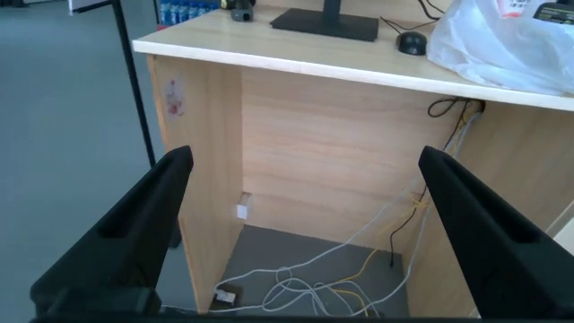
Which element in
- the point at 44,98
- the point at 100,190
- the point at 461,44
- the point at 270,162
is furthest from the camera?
the point at 44,98

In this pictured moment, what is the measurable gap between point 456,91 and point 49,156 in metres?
2.19

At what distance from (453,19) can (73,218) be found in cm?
176.5

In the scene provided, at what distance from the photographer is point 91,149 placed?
1.84 m

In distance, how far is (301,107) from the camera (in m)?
0.96

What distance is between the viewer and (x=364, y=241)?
125.8 centimetres

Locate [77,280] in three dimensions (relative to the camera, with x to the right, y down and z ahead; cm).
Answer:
(-4.6, 2.6, 6.6)

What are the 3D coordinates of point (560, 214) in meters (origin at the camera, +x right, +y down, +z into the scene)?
(0.532, 0.091, 0.545)

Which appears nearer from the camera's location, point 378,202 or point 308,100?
point 308,100

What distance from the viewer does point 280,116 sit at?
997 millimetres

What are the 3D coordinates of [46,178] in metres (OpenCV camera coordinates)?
(-1.362, 0.067, 1.673)

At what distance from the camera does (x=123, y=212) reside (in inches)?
3.50

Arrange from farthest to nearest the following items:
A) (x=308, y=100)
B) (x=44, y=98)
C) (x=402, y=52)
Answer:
(x=44, y=98) → (x=308, y=100) → (x=402, y=52)

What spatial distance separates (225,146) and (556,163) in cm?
81.5

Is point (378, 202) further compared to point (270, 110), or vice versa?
point (378, 202)

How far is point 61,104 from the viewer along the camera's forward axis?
2145mm

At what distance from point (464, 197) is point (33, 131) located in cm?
256.1

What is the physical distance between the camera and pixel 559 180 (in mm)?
555

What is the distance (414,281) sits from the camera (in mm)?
1102

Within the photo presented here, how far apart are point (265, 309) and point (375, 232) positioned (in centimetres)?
53.9

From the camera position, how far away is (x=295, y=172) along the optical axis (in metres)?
1.12

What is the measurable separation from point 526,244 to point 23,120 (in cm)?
272.9

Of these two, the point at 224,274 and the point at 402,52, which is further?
the point at 224,274
